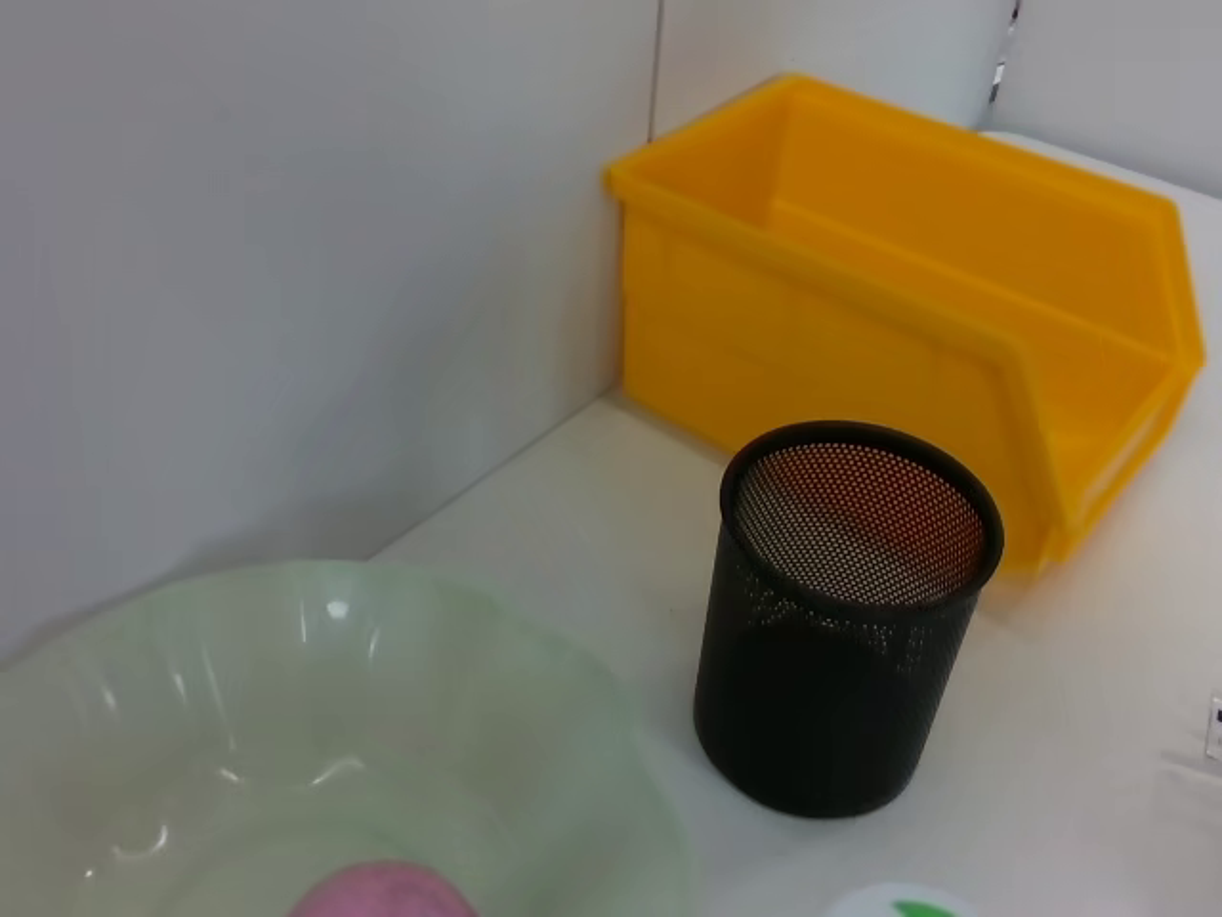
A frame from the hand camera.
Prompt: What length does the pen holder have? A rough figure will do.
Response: About 5 inches.

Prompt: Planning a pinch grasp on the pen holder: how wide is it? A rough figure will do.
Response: About 3 inches.

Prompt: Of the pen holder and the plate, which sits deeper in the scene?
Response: The plate.

